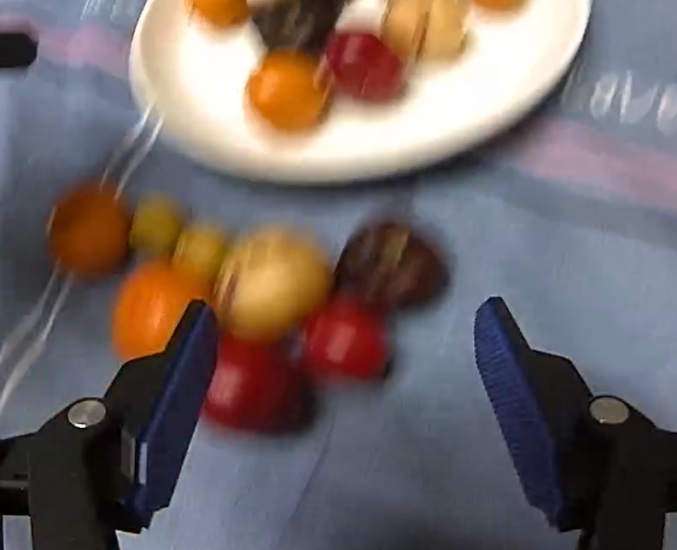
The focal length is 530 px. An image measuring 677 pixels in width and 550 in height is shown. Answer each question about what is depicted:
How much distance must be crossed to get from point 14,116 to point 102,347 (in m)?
0.199

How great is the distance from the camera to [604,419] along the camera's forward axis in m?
0.075

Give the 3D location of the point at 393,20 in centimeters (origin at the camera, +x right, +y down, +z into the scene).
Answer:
(2.6, -11.9, 22.5)

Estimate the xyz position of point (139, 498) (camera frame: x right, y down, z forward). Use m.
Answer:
(-0.029, 0.034, 0.070)

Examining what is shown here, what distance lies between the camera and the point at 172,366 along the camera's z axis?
0.094m

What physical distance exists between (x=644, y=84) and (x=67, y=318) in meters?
0.307

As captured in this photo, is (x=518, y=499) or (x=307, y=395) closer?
(x=518, y=499)

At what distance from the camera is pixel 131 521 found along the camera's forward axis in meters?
0.070

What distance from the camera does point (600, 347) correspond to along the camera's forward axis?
17.9cm

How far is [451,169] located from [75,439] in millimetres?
189

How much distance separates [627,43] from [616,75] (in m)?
0.025

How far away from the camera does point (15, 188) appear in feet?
0.907

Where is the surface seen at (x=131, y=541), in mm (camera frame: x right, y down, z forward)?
(-83, 113, 183)

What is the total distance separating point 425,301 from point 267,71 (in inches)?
4.80

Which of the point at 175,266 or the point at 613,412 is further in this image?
the point at 175,266

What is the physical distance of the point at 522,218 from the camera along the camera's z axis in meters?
0.206

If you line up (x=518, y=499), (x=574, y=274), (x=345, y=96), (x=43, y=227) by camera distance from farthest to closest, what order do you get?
(x=43, y=227) > (x=345, y=96) > (x=574, y=274) > (x=518, y=499)

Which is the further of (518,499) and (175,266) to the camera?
(175,266)

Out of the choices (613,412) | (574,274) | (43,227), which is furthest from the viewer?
(43,227)

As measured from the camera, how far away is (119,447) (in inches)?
2.99

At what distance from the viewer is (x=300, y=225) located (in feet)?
0.754

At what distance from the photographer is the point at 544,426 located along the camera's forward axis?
3.09 inches

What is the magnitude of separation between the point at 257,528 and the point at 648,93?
25.7 centimetres
